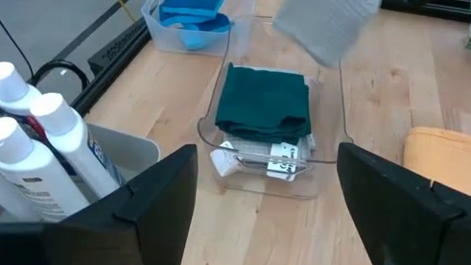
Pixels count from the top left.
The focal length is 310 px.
Q1. If the sponge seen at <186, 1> and the white tag seen at <284, 150> swapped places, would the sponge end up farther left in the picture?
A1. no

Q2. If this photo were rotated 90 degrees clockwise, would the white tag seen at <284, 150> end up below or above the sponge?
A2. below

Q3. Turn the image a quarter turn anticlockwise: which of the sponge or the white tag seen at <284, 150> is then nearer the right-hand edge?
A3. the white tag

Q4. Measuring in pixels up from the bottom edge of the photo, is the white tag seen at <284, 150> at a greater height than the sponge?
A4. no

